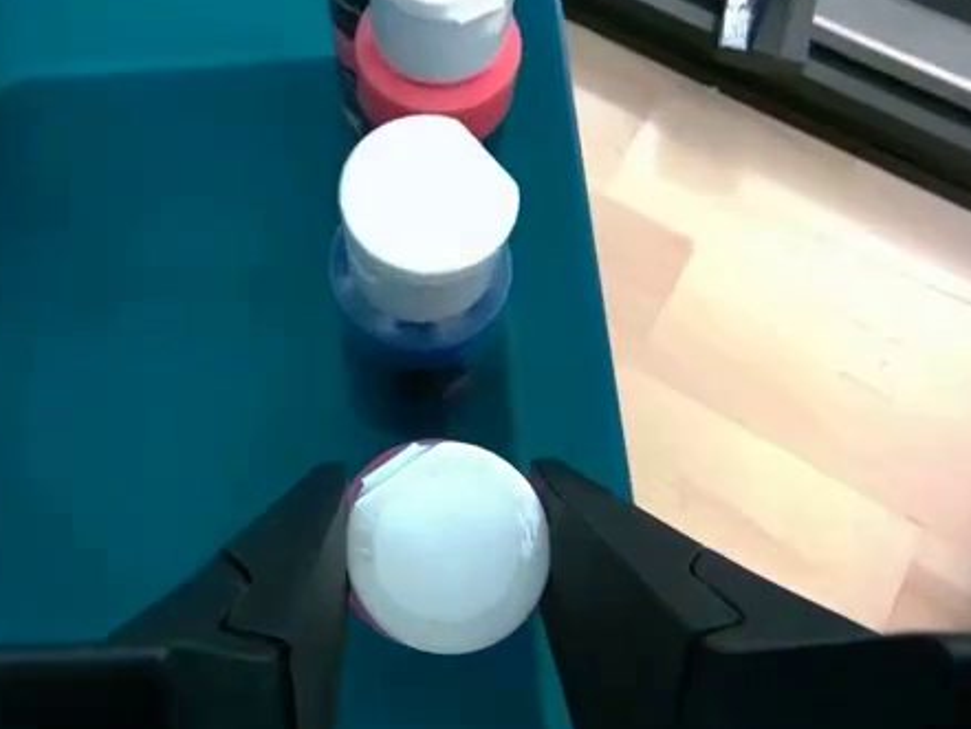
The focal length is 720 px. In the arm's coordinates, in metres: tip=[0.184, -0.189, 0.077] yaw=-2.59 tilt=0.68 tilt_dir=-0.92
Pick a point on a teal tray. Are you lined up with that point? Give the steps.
Teal tray: pixel (20, 384)
Where the gripper would land, going straight down: (454, 496)
Error right in the picture ~ -0.124 m
Error up in the picture ~ 0.046 m
Picture right, in the arm's axes = (cos(yaw), sin(yaw)) = (cos(-2.59), sin(-2.59)) = (-0.852, -0.524)
Picture up, in the arm's axes = (-sin(yaw), cos(yaw)) = (0.524, -0.852)
Move = error right * picture right + error up * picture up = -0.124 * (-0.852, -0.524) + 0.046 * (0.524, -0.852) = (0.130, 0.026) m
Target = tip + move = (0.184, -0.189) + (0.130, 0.026) = (0.314, -0.163) m
Distance to move = sqrt(0.130**2 + 0.026**2) = 0.133 m
Lined up (within 0.02 m)? 0.133 >= 0.02, so no
